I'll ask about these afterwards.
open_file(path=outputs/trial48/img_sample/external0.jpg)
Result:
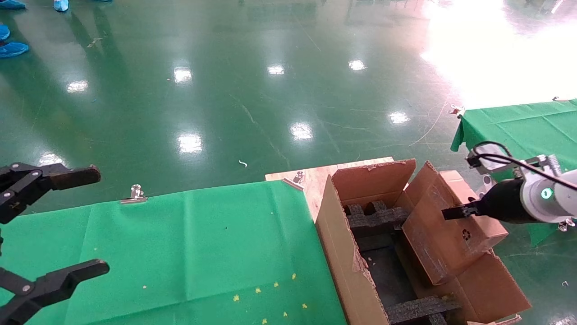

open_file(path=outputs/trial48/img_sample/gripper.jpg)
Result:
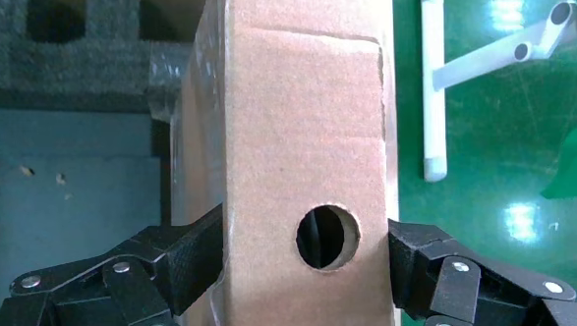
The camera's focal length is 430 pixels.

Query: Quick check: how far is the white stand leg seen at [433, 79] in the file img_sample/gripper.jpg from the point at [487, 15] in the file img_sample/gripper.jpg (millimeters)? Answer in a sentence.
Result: The distance separating the white stand leg seen at [433, 79] in the file img_sample/gripper.jpg and the point at [487, 15] in the file img_sample/gripper.jpg is roughly 311 mm.
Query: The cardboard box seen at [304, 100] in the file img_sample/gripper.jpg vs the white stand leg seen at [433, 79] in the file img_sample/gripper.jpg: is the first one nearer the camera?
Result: yes
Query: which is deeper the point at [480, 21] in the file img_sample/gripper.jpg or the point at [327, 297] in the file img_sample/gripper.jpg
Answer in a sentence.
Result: Out of the point at [480, 21] in the file img_sample/gripper.jpg and the point at [327, 297] in the file img_sample/gripper.jpg, the one further from the camera is the point at [480, 21] in the file img_sample/gripper.jpg.
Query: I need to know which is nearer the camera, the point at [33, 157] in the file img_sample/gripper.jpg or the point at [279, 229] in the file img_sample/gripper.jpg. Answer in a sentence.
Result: Depth-wise, of the point at [33, 157] in the file img_sample/gripper.jpg and the point at [279, 229] in the file img_sample/gripper.jpg, the nearer is the point at [279, 229] in the file img_sample/gripper.jpg.
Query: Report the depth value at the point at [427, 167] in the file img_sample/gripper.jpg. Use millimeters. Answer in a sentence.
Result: The camera is separated from the point at [427, 167] in the file img_sample/gripper.jpg by 1171 mm.
